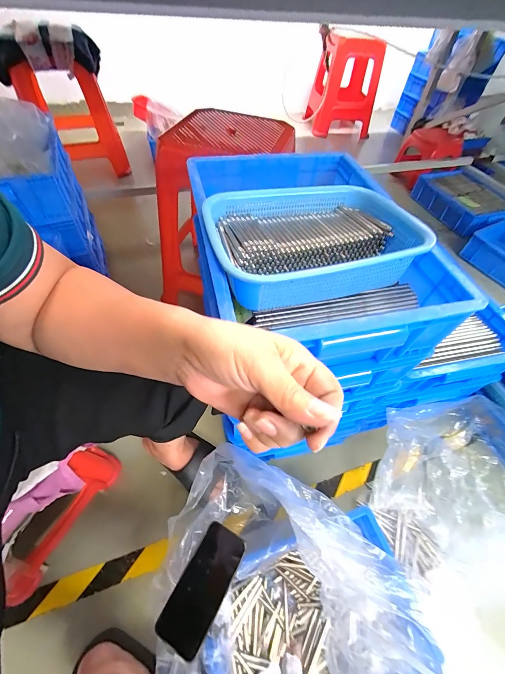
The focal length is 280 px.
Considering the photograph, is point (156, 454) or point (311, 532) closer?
point (311, 532)

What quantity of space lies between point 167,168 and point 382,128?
2337 millimetres

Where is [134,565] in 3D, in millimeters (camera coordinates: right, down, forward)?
(-231, 450, 560)

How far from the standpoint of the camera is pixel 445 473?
0.47 m

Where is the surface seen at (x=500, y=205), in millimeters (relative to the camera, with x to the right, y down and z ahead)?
(1133, -602, 1301)

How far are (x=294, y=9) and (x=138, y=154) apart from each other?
113.9 centimetres

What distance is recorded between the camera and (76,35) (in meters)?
1.02

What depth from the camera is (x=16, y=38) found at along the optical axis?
3.168 feet

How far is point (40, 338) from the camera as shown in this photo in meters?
0.28

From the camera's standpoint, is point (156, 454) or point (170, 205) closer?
point (156, 454)

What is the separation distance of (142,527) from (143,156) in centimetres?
157.0

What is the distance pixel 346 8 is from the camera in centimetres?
52.2

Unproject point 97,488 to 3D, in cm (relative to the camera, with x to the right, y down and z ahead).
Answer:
(-32.1, 31.3, 59.0)

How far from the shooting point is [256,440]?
0.677 feet

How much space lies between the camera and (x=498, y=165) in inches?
64.55

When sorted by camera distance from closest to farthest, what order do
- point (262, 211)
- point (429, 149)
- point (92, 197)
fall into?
point (262, 211)
point (92, 197)
point (429, 149)

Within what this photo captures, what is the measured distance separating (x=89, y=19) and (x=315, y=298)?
1.56 m

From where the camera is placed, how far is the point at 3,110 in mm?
701

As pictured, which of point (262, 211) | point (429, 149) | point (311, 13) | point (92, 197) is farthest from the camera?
point (429, 149)

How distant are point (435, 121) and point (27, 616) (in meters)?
2.69

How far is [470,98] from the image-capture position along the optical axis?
1.64 meters

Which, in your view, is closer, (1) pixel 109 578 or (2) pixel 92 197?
(1) pixel 109 578

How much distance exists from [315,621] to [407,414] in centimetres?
43.7
